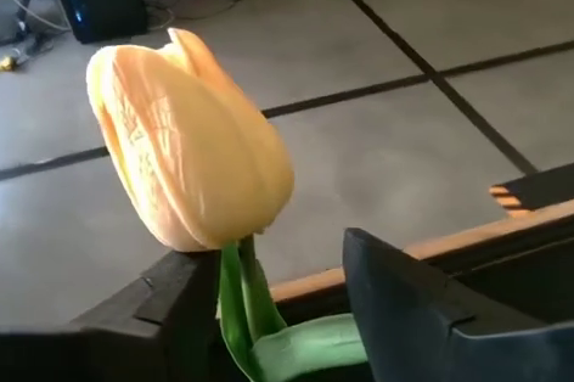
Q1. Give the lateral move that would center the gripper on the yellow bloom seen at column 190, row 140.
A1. My estimate is 2.4 centimeters left.

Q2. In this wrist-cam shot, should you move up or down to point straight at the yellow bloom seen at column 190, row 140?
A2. I'd say up.

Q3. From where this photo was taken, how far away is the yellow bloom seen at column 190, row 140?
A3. The camera is 9.3 centimeters from the yellow bloom seen at column 190, row 140.

